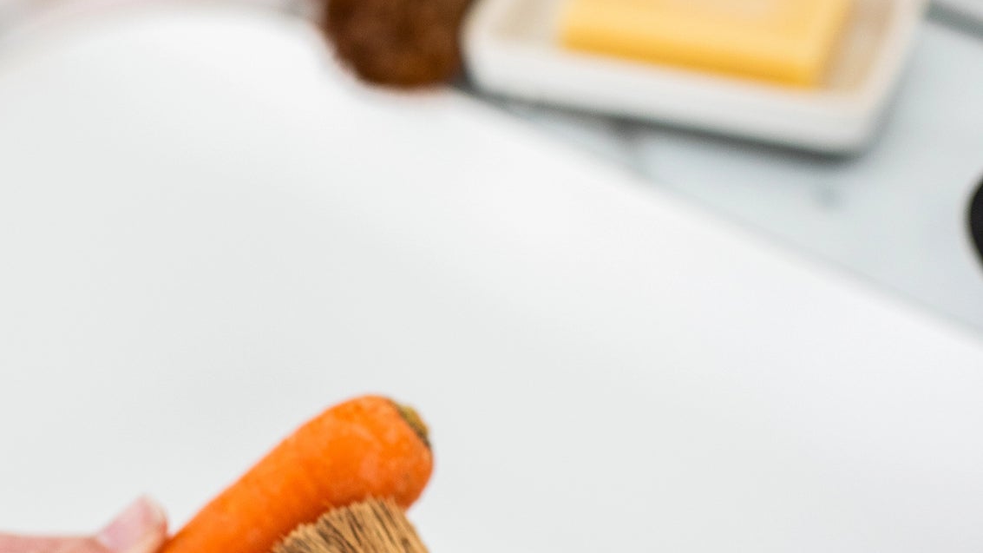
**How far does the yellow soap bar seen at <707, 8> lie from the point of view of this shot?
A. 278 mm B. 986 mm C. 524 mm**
C. 524 mm

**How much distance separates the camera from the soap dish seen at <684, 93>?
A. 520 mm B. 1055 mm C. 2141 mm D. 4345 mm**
A. 520 mm

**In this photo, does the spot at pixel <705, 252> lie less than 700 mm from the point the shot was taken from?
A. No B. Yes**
B. Yes

